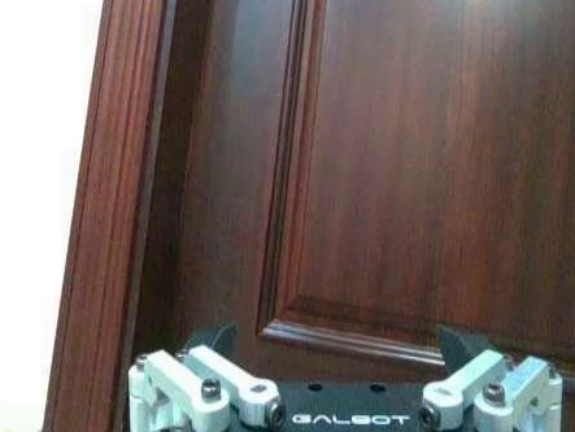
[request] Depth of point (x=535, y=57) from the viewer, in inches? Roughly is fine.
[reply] 20 in.
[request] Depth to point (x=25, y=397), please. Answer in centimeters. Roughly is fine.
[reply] It's 46 cm away.
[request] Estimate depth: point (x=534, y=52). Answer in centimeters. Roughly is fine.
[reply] About 52 cm.
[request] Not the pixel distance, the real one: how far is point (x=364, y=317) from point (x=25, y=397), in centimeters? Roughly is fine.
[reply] Looks like 37 cm.
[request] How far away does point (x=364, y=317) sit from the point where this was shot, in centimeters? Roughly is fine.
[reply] It's 52 cm away.
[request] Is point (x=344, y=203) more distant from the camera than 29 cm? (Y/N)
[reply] Y
